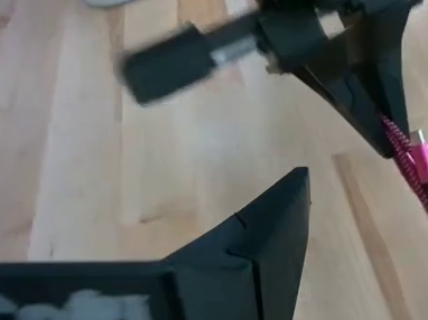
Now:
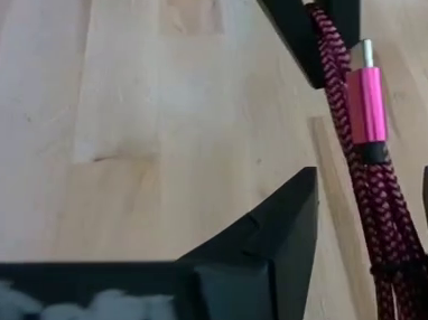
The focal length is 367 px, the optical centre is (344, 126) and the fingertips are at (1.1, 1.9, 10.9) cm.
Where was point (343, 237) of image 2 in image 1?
[380, 271]
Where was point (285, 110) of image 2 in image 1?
[310, 151]
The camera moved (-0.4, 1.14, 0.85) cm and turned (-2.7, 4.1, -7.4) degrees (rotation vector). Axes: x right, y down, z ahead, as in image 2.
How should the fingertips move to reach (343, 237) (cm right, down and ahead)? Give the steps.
Match in image 1: (380, 271)
Lens distortion: small
Without the rotation = (380, 271) rotated by (2.7, -4.1, 7.4) degrees = (336, 253)
Parallax in y = 253 - 237 = 16 px
Pixels from centre = 253 - 126 = 127 px
Depth = (focal length · move down - pixels from centre · move ahead) / parallax = (367 · 1.14 - 127 · 0.85) / 16 = (418.38 - 107.95) / 16 = 310.43 / 16 = 19.4 cm
Right of the camera = (x - centre x) · depth / focal length = (343 - 344) · 19.4 / 367 = -0.1 cm
Down from the camera = (y - centre y) · depth / focal length = (237 - 126) · 19.4 / 367 = 5.9 cm
From the fingertips = (right, down, depth) - fingertips = (-0.1, 5.9, 19.4) - (1.1, 1.9, 10.9) = (-1.2, 4.0, 8.5) cm
Between the fingers? no
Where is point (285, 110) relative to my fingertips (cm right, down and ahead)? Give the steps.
Match in image 1: (310, 151)
Lens distortion: small
Without the rotation = (310, 151) rotated by (2.7, -4.1, 7.4) degrees = (282, 128)
Parallax in y = 128 - 110 = 18 px
Pixels from centre = 128 - 126 = 2 px
Depth = (focal length · move down - pixels from centre · move ahead) / parallax = (367 · 1.14 - 2 · 0.85) / 18 = (418.38 - 1.7) / 18 = 416.68 / 18 = 23.1 cm
Right of the camera = (x - centre x) · depth / focal length = (285 - 344) · 23.1 / 367 = -3.7 cm
Down from the camera = (y - centre y) · depth / focal length = (110 - 126) · 23.1 / 367 = -1.0 cm
From the fingertips = (right, down, depth) - fingertips = (-3.7, -1.0, 23.1) - (1.1, 1.9, 10.9) = (-4.8, -2.9, 12.2) cm
Between the fingers? no
